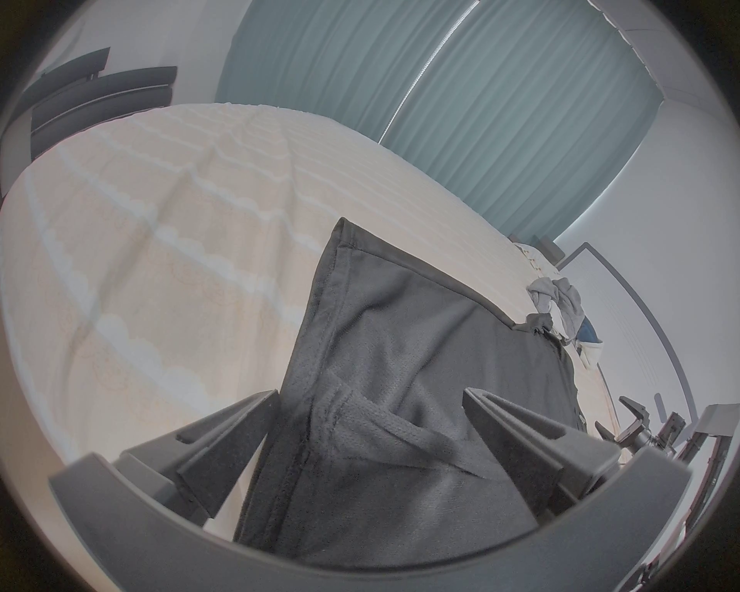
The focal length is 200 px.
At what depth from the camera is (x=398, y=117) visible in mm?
1096

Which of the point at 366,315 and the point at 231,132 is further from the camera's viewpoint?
the point at 231,132

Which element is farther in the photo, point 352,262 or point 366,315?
point 352,262

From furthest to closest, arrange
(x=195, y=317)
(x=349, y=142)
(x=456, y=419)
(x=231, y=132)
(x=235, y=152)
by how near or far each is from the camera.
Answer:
(x=349, y=142) > (x=231, y=132) > (x=235, y=152) > (x=456, y=419) > (x=195, y=317)

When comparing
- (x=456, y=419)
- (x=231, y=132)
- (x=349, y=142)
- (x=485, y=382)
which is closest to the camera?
(x=456, y=419)

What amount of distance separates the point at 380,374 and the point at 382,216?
242 mm

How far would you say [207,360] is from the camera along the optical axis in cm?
8.6

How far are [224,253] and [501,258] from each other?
74.0 cm

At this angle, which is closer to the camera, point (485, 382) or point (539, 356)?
point (485, 382)

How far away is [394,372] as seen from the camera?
0.13 m

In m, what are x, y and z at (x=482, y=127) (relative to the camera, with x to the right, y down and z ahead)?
(0.788, -1.172, 1.006)

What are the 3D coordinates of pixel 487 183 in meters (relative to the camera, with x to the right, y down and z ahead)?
(0.909, -0.867, 1.267)

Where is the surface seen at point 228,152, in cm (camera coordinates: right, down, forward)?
(-19.8, -20.2, 20.6)

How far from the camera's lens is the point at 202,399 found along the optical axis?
7.4 centimetres

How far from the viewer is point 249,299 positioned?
0.388ft

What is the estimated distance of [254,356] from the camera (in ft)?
0.33

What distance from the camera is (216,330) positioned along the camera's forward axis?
0.10 m

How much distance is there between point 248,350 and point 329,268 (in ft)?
0.30

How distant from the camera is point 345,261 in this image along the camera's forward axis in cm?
18.0

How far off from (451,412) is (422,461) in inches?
1.91

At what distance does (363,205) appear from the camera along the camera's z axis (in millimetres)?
285

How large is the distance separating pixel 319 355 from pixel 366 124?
1.66 metres

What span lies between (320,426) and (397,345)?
7.8cm
